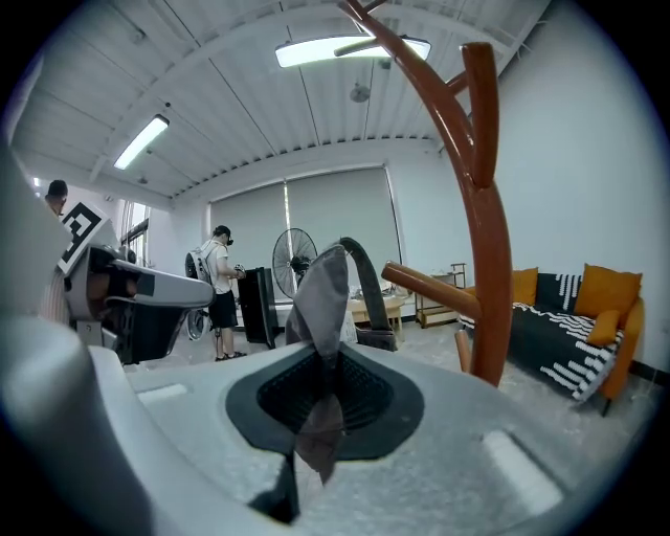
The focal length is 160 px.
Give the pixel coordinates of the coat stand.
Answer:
[484, 229]

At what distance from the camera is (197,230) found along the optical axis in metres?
2.46

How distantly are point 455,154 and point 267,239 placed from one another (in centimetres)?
277.3

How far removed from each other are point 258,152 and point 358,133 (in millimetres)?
1580

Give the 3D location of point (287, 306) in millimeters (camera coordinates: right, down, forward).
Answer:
(-748, 653, 2479)

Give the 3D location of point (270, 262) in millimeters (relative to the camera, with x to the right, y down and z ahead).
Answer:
(-1060, -66, 2568)

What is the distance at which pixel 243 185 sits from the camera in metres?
2.36

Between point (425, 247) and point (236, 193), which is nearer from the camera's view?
point (425, 247)

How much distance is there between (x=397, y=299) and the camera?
1.87 meters

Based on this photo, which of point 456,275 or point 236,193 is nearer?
point 456,275

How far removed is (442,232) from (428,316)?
122.7 centimetres

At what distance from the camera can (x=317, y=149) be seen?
218.1 cm

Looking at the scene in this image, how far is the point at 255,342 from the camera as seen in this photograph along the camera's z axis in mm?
2021

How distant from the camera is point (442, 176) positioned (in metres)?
2.04

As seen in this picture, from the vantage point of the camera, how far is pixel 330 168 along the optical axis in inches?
90.62

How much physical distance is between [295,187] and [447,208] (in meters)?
2.46

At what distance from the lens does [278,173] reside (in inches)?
90.50

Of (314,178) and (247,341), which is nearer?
(247,341)
